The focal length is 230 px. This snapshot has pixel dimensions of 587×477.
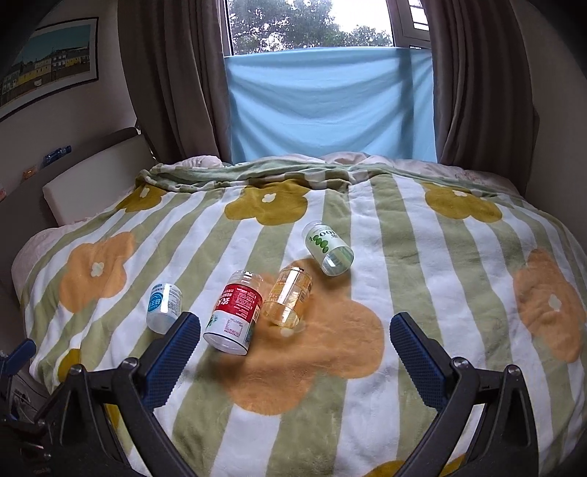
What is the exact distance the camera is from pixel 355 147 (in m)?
1.03

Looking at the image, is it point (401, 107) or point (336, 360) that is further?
point (401, 107)

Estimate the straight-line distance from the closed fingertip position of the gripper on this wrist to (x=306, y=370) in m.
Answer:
0.18

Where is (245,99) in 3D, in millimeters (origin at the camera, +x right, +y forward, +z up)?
(-255, 966, 788)

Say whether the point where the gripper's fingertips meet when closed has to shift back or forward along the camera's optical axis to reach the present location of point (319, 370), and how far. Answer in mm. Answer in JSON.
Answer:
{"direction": "forward", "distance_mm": 132}

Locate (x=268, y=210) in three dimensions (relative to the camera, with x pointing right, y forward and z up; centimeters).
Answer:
(-6.8, 59.7, 10.9)

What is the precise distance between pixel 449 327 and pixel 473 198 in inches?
16.49

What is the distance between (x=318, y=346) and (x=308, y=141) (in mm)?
1032

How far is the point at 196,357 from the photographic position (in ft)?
0.95

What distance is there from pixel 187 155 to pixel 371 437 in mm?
1233

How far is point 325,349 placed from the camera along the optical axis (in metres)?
0.28

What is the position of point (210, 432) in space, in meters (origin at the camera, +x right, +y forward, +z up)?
(-0.104, 0.197, -0.225)

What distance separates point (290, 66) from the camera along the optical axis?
830 mm

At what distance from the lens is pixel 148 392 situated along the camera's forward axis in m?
0.06

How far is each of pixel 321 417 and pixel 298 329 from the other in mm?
139

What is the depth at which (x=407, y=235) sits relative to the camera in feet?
1.44

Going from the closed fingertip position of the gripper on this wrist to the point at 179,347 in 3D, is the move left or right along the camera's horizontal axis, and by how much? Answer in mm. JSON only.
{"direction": "left", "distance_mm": 53}

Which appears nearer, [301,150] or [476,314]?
[476,314]

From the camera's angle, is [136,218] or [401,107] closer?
[136,218]

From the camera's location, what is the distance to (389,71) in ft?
2.46

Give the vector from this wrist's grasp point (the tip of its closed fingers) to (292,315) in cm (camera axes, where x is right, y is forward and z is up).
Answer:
(-0.4, 20.1, -6.1)

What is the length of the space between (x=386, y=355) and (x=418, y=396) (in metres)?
0.07

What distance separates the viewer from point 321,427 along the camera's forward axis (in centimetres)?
19.6

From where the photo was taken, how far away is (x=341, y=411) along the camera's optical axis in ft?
0.69

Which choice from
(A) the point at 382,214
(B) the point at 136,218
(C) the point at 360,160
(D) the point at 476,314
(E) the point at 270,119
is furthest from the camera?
(E) the point at 270,119

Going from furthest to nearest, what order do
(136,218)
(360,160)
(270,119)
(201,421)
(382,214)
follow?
(270,119) > (360,160) > (136,218) > (382,214) > (201,421)

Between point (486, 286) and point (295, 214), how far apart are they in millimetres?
469
